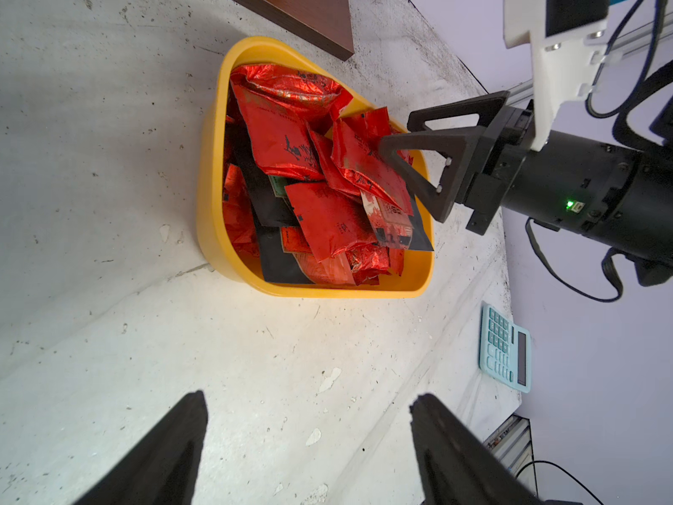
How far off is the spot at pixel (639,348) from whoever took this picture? 23.4 in
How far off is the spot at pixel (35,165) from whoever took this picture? 5.6 in
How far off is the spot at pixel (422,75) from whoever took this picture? 19.6 in
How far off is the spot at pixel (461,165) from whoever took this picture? 7.9 in
